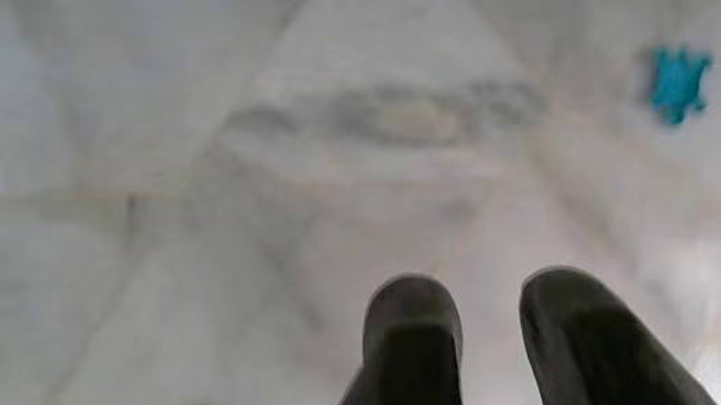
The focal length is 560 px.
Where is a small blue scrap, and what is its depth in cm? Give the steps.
Pixel: (681, 68)
Endpoints: (678, 125), (683, 48)
Apparent span = √((683 - 678)² + (125 - 48)²) = 77 px
Actual span ≈ 9.2 cm
Depth = focal length · actual span / apparent span = 560 · 9.2 / 77 = 66.9 cm
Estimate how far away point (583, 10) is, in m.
0.661
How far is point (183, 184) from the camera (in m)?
0.662
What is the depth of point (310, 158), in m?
0.660
